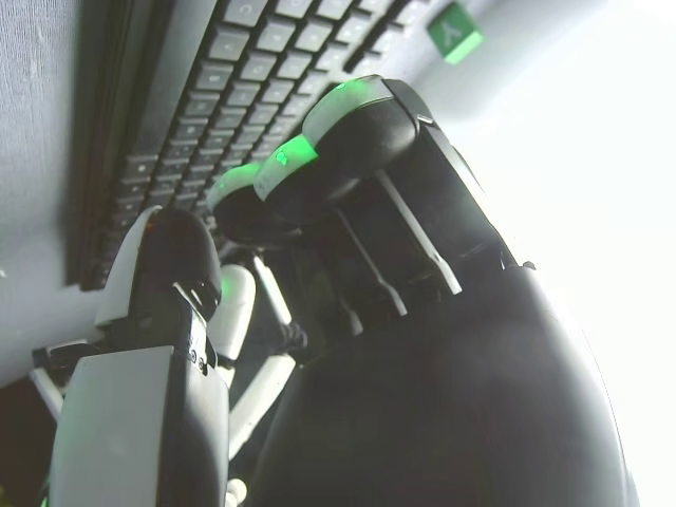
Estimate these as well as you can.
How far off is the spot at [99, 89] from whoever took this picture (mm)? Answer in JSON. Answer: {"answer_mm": 161}
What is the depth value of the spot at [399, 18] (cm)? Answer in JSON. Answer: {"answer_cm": 18.7}
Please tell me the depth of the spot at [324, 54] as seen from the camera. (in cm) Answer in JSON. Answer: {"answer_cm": 18.7}
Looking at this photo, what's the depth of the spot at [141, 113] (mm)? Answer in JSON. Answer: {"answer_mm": 167}
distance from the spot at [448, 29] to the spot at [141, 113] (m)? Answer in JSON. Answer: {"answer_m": 0.252}
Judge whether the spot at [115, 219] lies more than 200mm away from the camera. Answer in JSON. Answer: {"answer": true}
